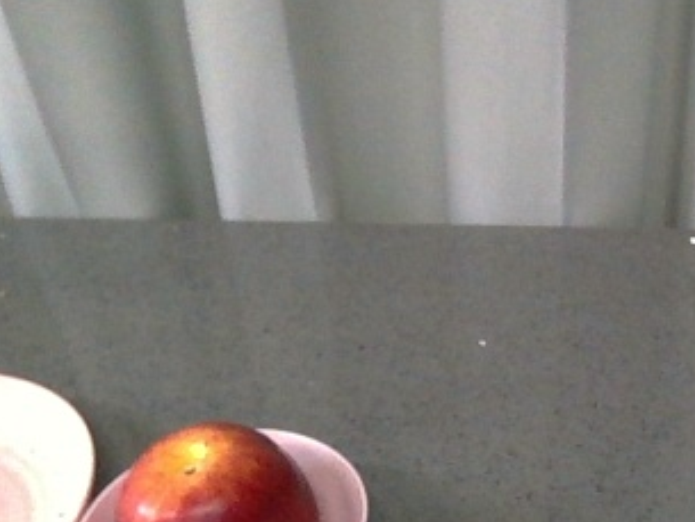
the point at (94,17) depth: 72 centimeters
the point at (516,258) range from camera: 68 centimeters
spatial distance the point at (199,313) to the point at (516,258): 23 centimeters
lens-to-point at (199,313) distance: 64 centimeters
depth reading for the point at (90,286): 69 centimeters
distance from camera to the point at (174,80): 76 centimeters
